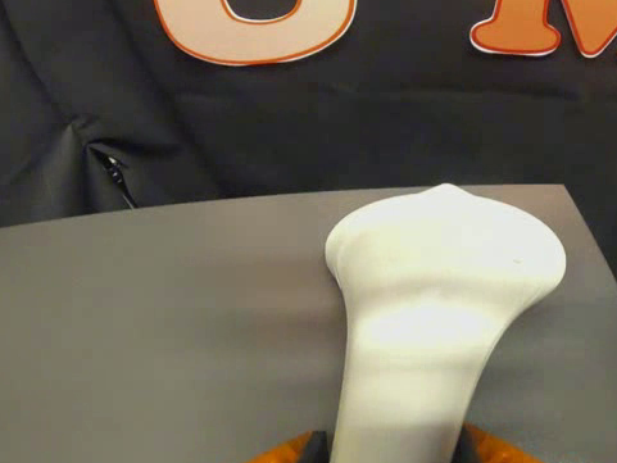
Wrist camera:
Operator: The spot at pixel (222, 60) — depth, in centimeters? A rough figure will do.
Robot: I'd estimate 61 centimeters.
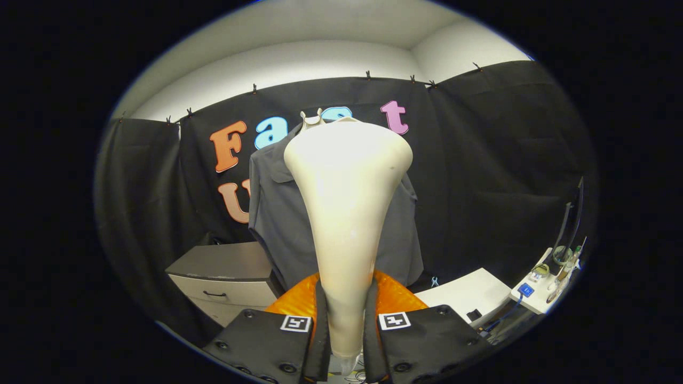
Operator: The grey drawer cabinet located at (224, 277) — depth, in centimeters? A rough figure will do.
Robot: I'd estimate 40 centimeters.
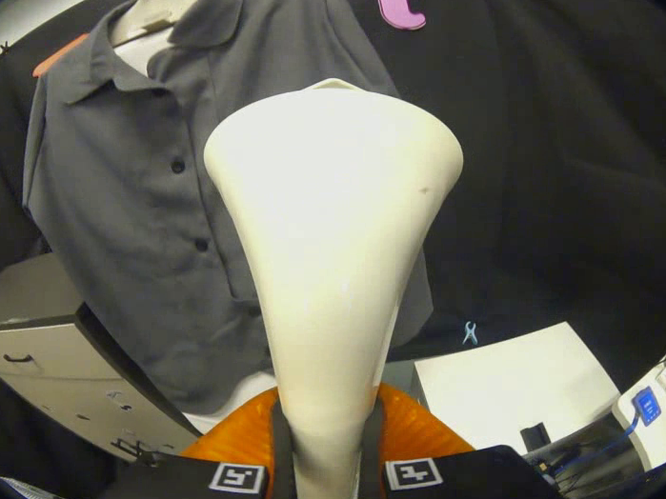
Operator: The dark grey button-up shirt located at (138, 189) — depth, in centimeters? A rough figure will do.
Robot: I'd estimate 28 centimeters.
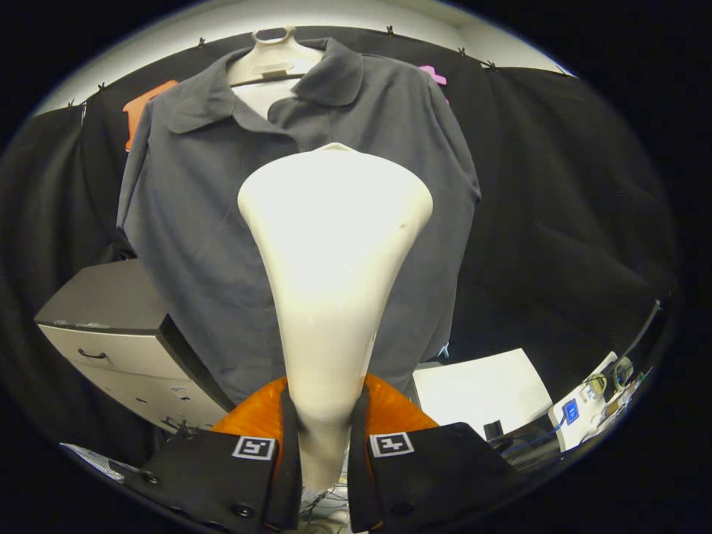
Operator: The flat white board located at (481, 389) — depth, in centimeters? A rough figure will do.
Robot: I'd estimate 61 centimeters.
